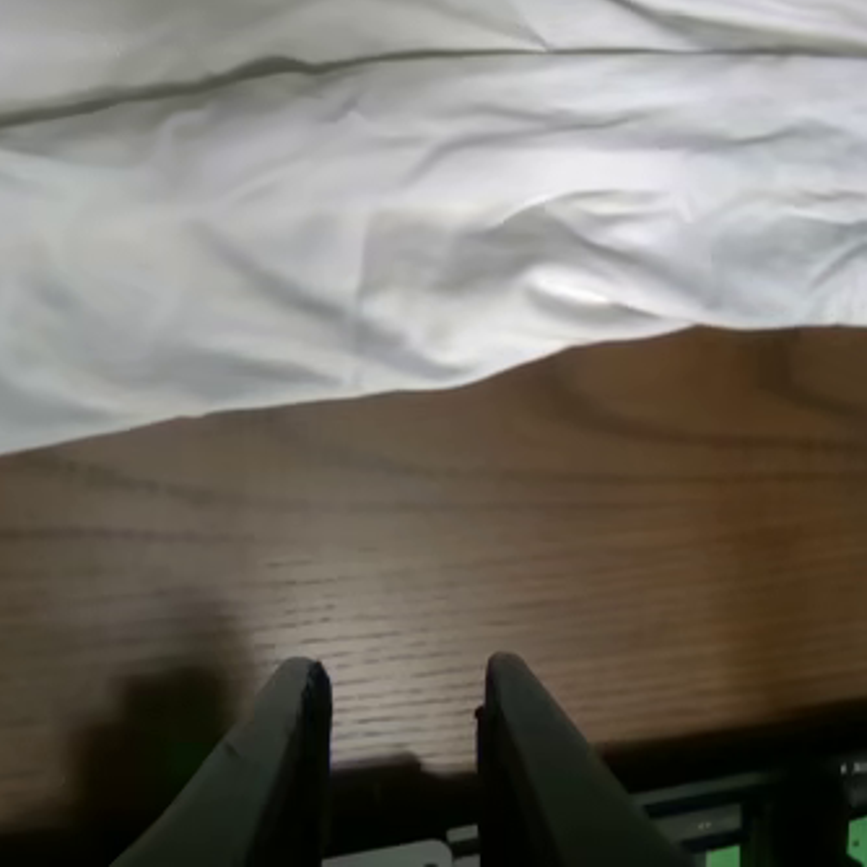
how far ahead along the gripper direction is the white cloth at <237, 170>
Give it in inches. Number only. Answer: 7
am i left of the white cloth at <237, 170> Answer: no
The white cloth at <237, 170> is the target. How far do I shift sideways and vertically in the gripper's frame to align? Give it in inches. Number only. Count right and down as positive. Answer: -2, -1
